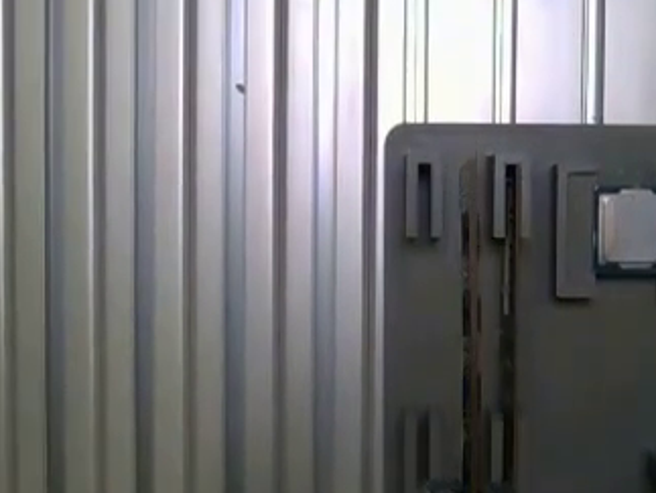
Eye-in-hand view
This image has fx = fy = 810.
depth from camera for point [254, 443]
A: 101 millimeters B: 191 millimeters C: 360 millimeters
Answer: C: 360 millimeters
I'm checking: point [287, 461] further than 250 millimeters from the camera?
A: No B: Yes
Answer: B: Yes
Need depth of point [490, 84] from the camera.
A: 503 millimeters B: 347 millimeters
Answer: B: 347 millimeters
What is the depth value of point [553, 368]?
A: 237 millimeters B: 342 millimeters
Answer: B: 342 millimeters
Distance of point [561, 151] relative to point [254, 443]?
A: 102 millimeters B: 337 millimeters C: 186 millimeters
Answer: C: 186 millimeters
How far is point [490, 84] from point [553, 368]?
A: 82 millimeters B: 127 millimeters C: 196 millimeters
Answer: B: 127 millimeters
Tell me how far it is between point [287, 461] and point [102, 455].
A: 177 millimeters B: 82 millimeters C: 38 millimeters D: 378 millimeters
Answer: B: 82 millimeters
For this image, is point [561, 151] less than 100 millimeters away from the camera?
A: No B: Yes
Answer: A: No
